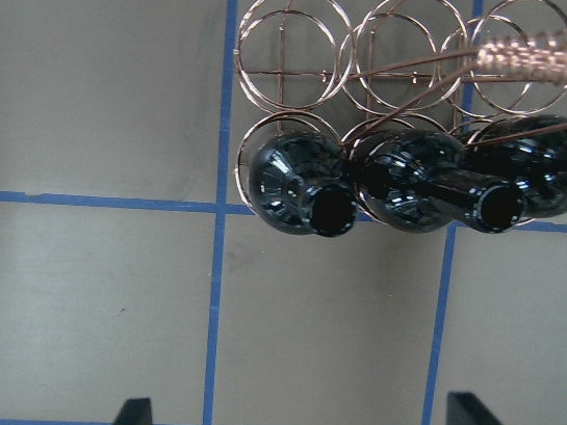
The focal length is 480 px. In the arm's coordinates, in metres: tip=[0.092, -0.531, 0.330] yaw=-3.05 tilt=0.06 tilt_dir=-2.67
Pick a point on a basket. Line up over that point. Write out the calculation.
Basket: pixel (300, 41)
Going straight down, the gripper lands at: (254, 255)
Offset right in the image ≈ 0.048 m
Offset up in the image ≈ 0.208 m
Image right, in the arm's axes = (cos(yaw), sin(yaw)) = (cos(-3.05), sin(-3.05)) = (-0.996, -0.091)
Image up, in the arm's axes = (-sin(yaw), cos(yaw)) = (0.091, -0.996)
Move = offset right × image right + offset up × image up = 0.048 × (-0.996, -0.091) + 0.208 × (0.091, -0.996) = (-0.029, -0.212) m
New position = tip + move = (0.092, -0.531) + (-0.029, -0.212) = (0.063, -0.743) m
Length of the move = √((-0.029)² + (-0.212)²) = 0.214 m
Lined up before the move (within 0.02 m)? 0.214 ≥ 0.02, so no
